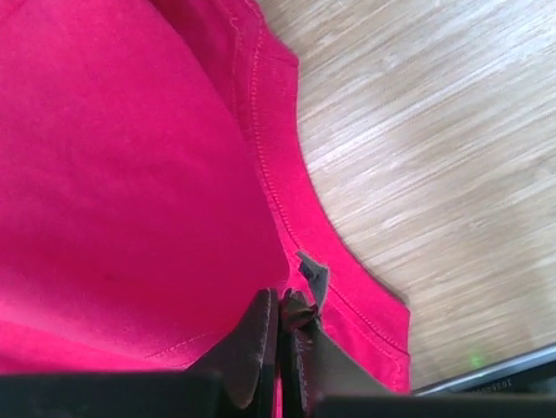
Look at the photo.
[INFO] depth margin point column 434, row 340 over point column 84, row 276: 2 inches
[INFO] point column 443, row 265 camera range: 10 inches
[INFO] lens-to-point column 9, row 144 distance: 8 inches
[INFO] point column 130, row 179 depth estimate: 9 inches
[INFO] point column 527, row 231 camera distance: 9 inches
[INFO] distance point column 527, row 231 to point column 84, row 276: 8 inches
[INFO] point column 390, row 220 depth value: 9 inches
